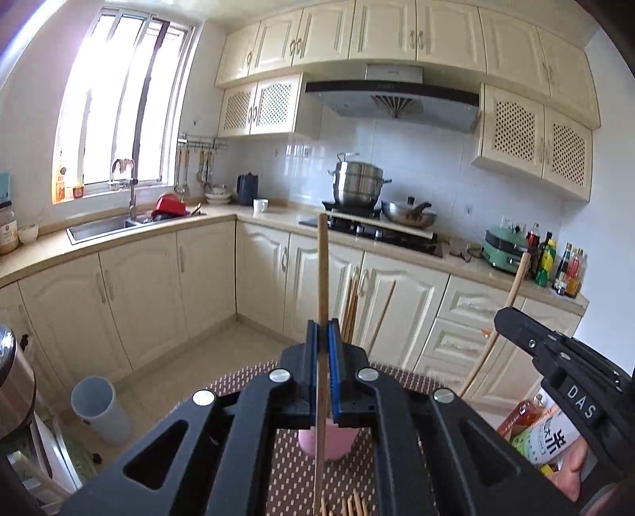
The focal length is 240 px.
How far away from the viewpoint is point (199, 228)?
1.198 meters

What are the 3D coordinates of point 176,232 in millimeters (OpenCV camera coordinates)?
(-715, -168, 1065)

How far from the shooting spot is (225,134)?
164.2 cm

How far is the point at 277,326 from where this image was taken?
1.536 metres

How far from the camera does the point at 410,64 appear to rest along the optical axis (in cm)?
89.6

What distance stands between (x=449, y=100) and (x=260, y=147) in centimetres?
157.0

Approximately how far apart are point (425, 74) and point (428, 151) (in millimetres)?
521

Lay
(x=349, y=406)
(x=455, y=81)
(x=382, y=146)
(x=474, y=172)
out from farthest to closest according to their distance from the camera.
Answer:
(x=382, y=146) > (x=474, y=172) > (x=455, y=81) > (x=349, y=406)

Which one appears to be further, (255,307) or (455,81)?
(255,307)

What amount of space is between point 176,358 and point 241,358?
1.365ft

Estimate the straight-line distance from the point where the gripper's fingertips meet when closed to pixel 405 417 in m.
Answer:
0.081

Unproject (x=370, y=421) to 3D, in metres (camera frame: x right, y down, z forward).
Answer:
(0.015, 0.047, 0.062)

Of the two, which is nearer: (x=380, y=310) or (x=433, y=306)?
(x=433, y=306)

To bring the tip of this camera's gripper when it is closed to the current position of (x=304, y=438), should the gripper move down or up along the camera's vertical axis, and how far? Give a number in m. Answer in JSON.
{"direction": "down", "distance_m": 0.195}

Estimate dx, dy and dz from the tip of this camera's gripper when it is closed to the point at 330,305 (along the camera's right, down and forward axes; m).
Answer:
(0.061, 0.175, 1.166)

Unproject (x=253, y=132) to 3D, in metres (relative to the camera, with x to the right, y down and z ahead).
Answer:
(-0.476, -0.966, 1.532)

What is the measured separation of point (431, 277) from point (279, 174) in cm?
145.1

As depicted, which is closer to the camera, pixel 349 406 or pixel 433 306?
pixel 349 406

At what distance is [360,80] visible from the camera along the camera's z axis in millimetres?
949

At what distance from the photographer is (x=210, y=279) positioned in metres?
1.369

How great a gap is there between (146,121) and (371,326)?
6.492ft

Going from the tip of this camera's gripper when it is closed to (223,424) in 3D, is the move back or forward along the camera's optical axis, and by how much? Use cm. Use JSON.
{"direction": "back", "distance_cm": 7.3}

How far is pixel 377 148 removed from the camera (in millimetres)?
1494

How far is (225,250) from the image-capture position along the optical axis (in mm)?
1420

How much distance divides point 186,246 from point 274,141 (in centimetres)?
119.2

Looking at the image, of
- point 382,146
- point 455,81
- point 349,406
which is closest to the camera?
point 349,406

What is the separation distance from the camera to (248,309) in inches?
63.52
